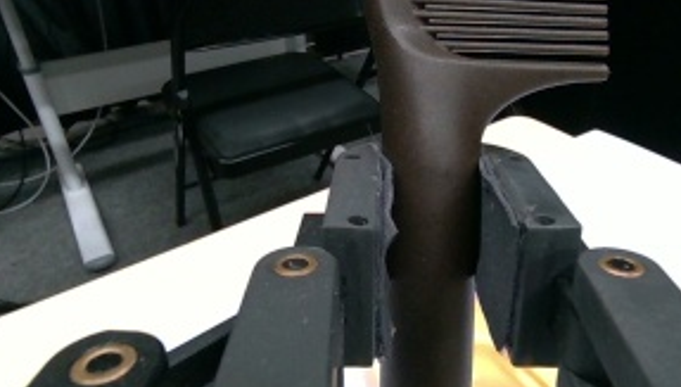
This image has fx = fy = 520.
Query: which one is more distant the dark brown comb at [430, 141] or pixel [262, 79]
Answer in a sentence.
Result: Between the dark brown comb at [430, 141] and pixel [262, 79], the one lying at greater depth is pixel [262, 79].
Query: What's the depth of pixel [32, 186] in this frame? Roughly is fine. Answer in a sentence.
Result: Pixel [32, 186] lies at roughly 1668 millimeters from the camera.
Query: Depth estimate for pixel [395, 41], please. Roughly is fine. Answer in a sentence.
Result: As far as I can tell, pixel [395, 41] is 97 millimeters from the camera.
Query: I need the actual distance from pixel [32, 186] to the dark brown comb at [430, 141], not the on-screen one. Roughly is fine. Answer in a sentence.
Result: A string stretched from pixel [32, 186] to the dark brown comb at [430, 141] would measure 1839 millimeters.
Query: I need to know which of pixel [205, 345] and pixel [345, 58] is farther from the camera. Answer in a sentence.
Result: Between pixel [205, 345] and pixel [345, 58], the greater distance from the camera belongs to pixel [345, 58].
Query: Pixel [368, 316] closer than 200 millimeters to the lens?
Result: Yes
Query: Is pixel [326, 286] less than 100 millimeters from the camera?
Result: Yes
